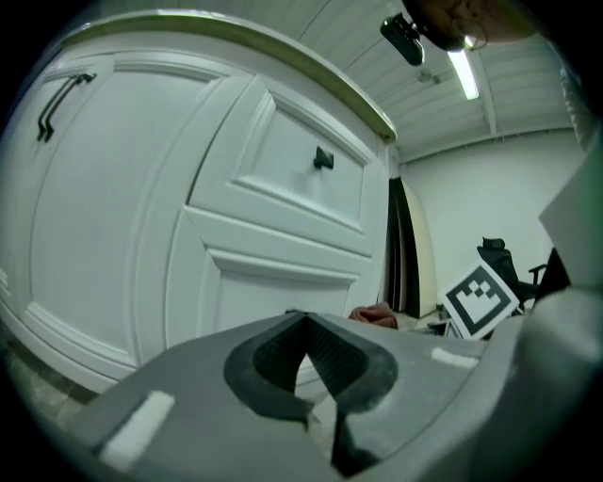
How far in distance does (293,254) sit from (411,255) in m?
1.765

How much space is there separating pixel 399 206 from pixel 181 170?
204.2 cm

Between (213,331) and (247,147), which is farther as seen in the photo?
(247,147)

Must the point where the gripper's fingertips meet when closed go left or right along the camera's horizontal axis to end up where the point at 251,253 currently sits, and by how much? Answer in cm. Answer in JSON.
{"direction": "left", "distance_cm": 6.1}

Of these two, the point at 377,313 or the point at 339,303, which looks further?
the point at 339,303

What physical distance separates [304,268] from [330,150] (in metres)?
0.200

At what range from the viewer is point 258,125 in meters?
0.149

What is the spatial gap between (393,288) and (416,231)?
76.0cm

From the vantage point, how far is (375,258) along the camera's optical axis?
0.872 feet

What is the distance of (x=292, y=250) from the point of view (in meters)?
0.169

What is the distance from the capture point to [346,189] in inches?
9.13

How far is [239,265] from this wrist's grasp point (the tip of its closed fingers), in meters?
0.083

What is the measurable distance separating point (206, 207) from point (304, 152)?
155mm

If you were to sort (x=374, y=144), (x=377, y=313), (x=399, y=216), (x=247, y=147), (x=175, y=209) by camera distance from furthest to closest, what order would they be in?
1. (x=399, y=216)
2. (x=374, y=144)
3. (x=377, y=313)
4. (x=247, y=147)
5. (x=175, y=209)

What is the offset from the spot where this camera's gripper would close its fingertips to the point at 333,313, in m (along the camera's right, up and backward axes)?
(0.042, -0.061, -0.100)

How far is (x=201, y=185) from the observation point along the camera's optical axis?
120 millimetres

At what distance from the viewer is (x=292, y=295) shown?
6.90 inches

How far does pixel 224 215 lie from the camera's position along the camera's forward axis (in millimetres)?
133

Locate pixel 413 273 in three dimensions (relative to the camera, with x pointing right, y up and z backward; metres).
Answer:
(1.263, -0.364, -1.350)

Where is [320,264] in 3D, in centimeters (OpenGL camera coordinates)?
(2.6, -3.1, -19.1)

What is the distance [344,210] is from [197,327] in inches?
9.99

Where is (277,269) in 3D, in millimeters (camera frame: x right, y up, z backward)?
(-28, -32, -159)

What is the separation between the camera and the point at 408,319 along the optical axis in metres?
1.105

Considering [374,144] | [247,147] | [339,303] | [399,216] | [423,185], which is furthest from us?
[423,185]

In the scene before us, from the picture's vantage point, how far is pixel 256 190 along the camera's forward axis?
0.151 m

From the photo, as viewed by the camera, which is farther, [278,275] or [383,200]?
[383,200]

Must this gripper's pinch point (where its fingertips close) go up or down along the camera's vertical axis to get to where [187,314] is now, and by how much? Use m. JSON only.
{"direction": "down", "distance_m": 0.020}
